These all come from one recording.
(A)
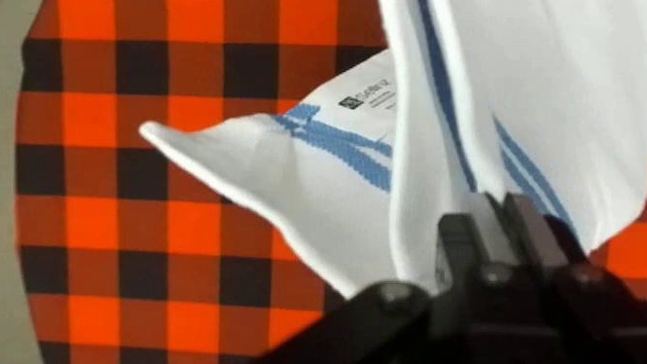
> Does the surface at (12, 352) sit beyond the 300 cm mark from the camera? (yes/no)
no
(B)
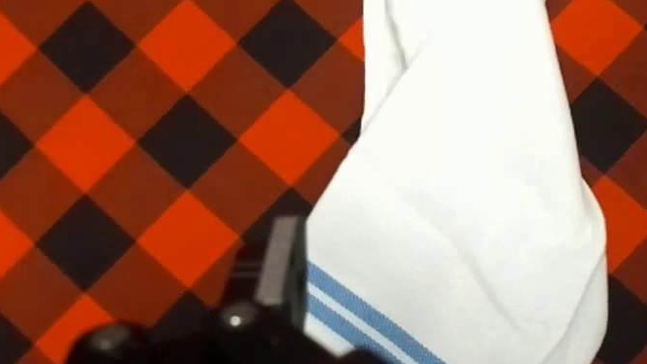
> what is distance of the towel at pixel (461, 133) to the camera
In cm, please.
Roughly 38.5 cm from the viewpoint.
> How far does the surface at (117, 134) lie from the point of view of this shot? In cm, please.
Somewhere near 41.6 cm.
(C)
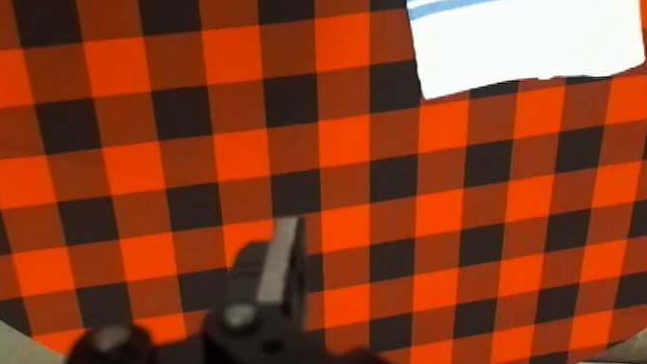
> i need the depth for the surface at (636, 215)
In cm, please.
Roughly 61.9 cm.
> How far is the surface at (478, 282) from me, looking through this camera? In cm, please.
Roughly 63.0 cm from the viewpoint.
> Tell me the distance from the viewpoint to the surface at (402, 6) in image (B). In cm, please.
It's about 39.7 cm away.
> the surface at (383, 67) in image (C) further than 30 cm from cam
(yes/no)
yes
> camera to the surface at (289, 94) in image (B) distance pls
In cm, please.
Somewhere near 41.0 cm.
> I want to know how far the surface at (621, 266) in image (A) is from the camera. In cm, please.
49.9 cm from the camera.
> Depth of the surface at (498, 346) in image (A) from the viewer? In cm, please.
About 10.0 cm.
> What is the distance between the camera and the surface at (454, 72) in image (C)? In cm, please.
53.1 cm.
